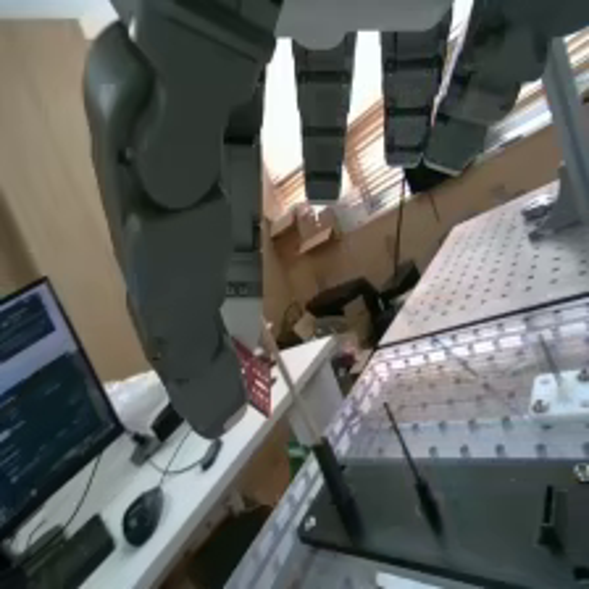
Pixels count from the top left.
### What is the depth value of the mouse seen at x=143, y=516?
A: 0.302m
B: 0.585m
B: 0.585m

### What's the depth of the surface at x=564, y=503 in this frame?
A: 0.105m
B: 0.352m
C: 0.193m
C: 0.193m

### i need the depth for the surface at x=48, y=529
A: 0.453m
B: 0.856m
B: 0.856m

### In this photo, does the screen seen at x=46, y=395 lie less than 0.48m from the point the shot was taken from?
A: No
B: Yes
A: No

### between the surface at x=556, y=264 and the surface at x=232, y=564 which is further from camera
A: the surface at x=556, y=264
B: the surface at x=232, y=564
B: the surface at x=232, y=564

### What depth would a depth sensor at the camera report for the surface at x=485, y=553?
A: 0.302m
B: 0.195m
B: 0.195m

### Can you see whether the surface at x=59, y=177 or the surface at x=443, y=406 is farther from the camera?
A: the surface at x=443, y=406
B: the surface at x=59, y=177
B: the surface at x=59, y=177

